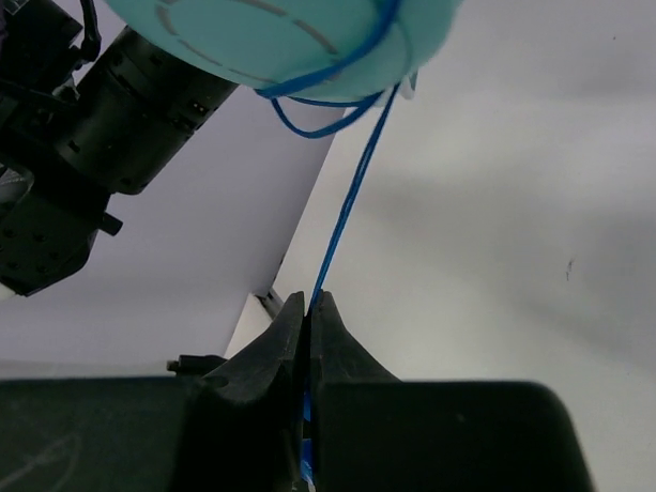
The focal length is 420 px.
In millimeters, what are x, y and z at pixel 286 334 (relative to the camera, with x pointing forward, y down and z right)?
(104, 22, -10)

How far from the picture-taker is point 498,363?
0.926 ft

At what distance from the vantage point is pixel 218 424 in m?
0.04

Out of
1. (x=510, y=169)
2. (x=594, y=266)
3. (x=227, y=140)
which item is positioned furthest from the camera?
(x=227, y=140)

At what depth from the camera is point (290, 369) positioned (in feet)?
0.27

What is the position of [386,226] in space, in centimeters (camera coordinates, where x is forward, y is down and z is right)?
(44.4, -2.1, 6.1)

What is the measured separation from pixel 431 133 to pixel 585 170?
0.584 ft

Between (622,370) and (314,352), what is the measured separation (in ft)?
0.68

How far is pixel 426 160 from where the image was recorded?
41.9cm

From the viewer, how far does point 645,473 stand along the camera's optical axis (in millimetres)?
198

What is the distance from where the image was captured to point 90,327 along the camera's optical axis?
643mm

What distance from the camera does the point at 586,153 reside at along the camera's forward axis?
27.3cm

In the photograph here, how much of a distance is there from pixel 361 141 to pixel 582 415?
0.41 metres

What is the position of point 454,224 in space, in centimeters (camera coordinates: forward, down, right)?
(35.8, -1.8, 10.7)

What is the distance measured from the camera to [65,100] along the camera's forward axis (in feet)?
0.66

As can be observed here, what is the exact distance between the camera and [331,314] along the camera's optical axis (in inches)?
4.78

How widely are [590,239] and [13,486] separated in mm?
289

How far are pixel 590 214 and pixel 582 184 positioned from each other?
0.88 inches

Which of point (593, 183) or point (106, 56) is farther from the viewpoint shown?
point (593, 183)

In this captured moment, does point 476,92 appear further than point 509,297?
Yes

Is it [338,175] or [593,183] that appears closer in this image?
[593,183]

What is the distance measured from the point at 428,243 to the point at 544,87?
0.15 metres

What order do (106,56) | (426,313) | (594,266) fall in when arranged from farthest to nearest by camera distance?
(426,313) → (594,266) → (106,56)
